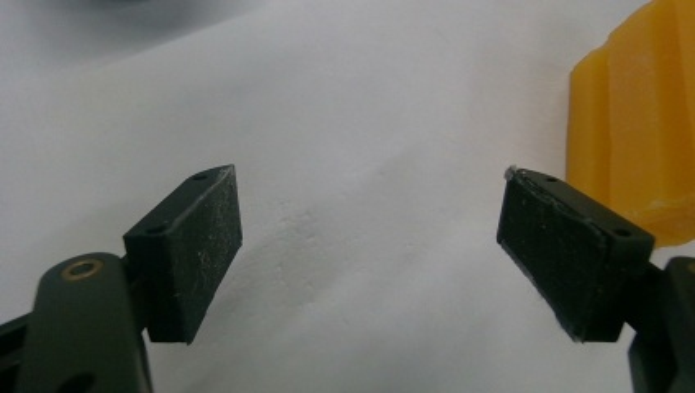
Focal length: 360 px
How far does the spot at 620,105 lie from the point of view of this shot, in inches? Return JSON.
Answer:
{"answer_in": 5.9}
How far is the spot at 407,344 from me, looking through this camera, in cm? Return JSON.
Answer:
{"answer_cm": 12.8}
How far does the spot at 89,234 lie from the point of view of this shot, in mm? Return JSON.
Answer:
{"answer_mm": 124}
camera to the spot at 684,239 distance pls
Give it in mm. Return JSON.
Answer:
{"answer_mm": 129}
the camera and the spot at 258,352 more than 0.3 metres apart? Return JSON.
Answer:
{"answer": false}
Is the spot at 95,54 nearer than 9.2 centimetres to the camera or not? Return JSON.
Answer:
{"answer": false}
